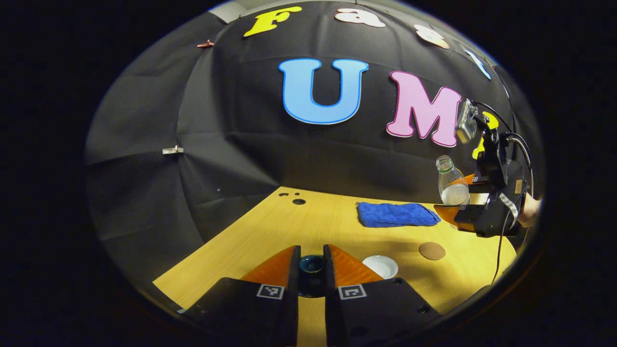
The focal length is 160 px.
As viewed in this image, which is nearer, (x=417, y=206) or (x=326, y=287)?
(x=326, y=287)

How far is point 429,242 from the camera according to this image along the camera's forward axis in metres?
0.323

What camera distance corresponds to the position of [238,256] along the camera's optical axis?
0.952ft

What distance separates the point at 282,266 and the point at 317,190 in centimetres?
61.6

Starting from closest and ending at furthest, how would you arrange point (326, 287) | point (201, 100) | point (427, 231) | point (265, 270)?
1. point (326, 287)
2. point (265, 270)
3. point (427, 231)
4. point (201, 100)

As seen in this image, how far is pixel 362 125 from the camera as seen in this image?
1.704ft

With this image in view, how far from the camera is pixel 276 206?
23.00 inches

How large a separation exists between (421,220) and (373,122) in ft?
1.502

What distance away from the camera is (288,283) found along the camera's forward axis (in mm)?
75

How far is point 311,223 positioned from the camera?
1.588 ft

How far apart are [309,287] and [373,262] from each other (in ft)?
0.810

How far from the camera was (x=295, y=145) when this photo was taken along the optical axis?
2.030ft

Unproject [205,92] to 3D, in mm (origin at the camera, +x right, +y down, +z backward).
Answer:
(-491, -448, -497)

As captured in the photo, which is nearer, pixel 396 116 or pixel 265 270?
pixel 265 270

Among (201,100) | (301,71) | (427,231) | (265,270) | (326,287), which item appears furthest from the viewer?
(201,100)

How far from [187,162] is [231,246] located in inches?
19.41

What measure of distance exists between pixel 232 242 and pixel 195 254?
0.115 m

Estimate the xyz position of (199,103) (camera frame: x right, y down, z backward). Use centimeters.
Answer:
(-50.8, -37.8, -50.1)

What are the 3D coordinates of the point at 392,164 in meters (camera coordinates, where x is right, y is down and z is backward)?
(0.342, -0.052, -0.559)

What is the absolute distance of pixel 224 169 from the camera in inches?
26.19

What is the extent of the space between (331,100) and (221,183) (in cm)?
65.8

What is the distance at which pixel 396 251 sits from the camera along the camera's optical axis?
323 millimetres

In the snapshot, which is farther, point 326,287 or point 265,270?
point 265,270
